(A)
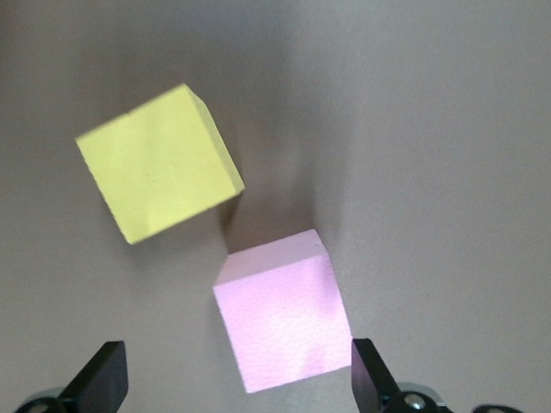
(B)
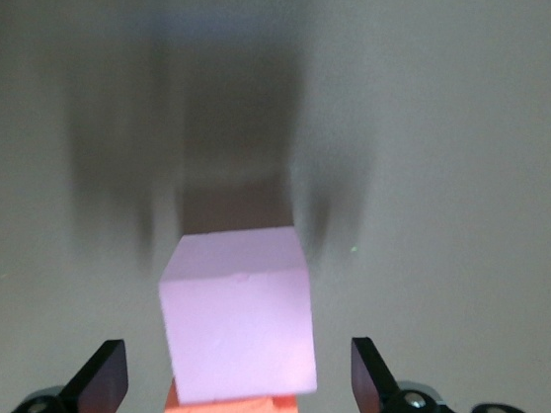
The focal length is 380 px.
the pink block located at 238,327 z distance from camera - 16 centimeters
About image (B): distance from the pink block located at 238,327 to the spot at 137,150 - 10 centimeters
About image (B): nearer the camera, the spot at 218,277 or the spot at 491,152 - the spot at 218,277
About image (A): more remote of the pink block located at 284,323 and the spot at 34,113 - the spot at 34,113
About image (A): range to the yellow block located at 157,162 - 18 centimeters
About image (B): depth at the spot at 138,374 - 23 centimeters
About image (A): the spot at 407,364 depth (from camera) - 26 centimeters
